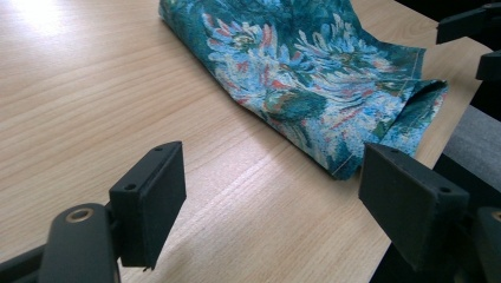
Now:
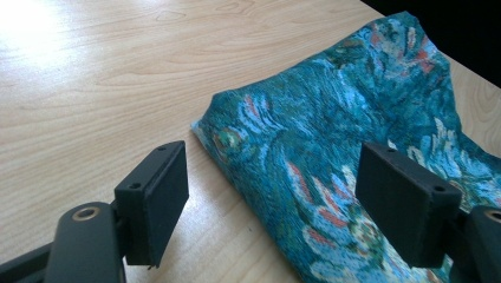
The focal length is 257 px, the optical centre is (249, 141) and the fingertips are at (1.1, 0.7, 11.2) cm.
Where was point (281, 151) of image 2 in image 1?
[202, 8]
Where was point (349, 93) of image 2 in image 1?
out of view
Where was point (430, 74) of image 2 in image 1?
out of view
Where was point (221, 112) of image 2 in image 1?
out of view
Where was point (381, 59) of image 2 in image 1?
out of view
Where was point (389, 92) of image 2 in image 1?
out of view
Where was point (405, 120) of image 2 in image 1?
[310, 15]
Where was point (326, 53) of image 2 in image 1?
out of view
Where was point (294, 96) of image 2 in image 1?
out of view
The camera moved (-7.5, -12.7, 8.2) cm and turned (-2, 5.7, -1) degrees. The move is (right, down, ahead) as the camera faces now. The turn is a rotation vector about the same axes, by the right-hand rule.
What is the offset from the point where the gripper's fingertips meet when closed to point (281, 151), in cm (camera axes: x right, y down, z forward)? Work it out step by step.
Same point in image 1: (202, 8)
Lens distortion: small
With the camera's turn undone = (202, 8) rotated by (2, -5.7, 1) degrees = (176, -8)
Parallax in y = -8 − 151 = -159 px
Pixels from centre = -8 − 141 = -149 px
Depth = (focal length × move down − pixels from centre × move ahead) / parallax = (257 × (-12.7) − (-149) × 8.2) / (-159) = (-3263.9 − (-1221.8)) / (-159) = -2042.1 / (-159) = 12.8 cm
Right of the camera = (x − centre x) × depth / focal length = (281 − 249) × 12.8 / 257 = 1.6 cm
Down from the camera = (y − centre y) × depth / focal length = (151 − 141) × 12.8 / 257 = 0.5 cm
Offset = (right, down, depth) − fingertips = (1.6, 0.5, 12.8) − (1.1, 0.7, 11.2) = (0.5, -0.2, 1.6) cm
Between the fingers? no
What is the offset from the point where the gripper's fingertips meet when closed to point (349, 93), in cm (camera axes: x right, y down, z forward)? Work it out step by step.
Same point in image 1: out of view, so can't triangulate
Depth by eye ≈ 18.4 cm
Right of the camera = (x − centre x) × depth / focal length = (349 − 249) × 18.4 / 257 = 7.2 cm
Down from the camera = (y − centre y) × depth / focal length = (93 − 141) × 18.4 / 257 = -3.4 cm
Offset = (right, down, depth) − fingertips = (7.2, -3.4, 18.4) − (1.1, 0.7, 11.2) = (6.1, -4.1, 7.2) cm
Between the fingers? no
